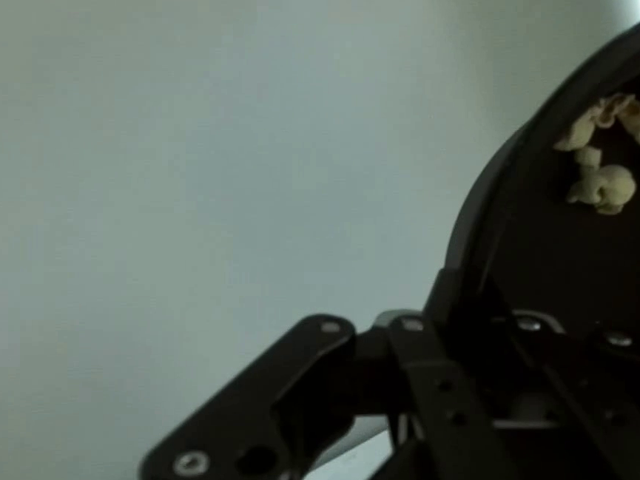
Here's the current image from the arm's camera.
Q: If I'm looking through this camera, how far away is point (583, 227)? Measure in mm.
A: From the lens, point (583, 227) is about 179 mm away.
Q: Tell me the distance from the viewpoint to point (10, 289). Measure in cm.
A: In camera coordinates, point (10, 289) has a depth of 21.2 cm.
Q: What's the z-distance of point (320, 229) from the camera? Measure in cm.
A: Looking through the camera, point (320, 229) is about 27.0 cm away.
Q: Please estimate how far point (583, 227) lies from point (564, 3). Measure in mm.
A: Going straight from point (583, 227) to point (564, 3) covers 181 mm.
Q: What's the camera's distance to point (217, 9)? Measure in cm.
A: The camera sees point (217, 9) at a depth of 21.3 cm.
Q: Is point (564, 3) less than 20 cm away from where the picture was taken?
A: no
